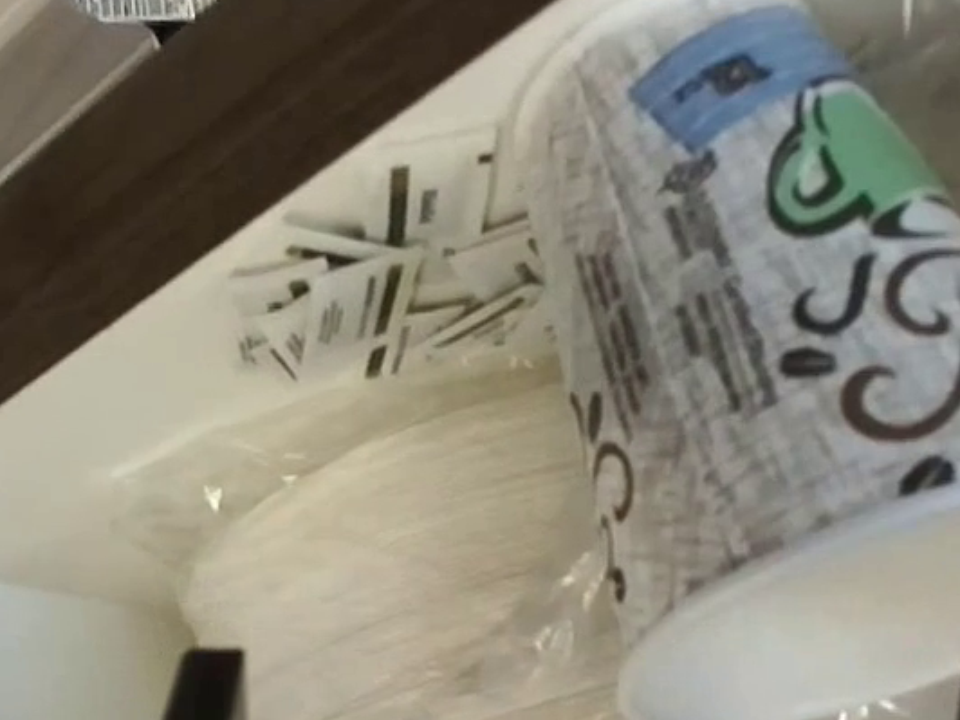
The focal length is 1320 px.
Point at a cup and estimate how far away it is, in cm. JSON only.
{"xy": [881, 498], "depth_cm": 17.5}
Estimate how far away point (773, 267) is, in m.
0.198
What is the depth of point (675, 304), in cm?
20.5
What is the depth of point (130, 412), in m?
0.326
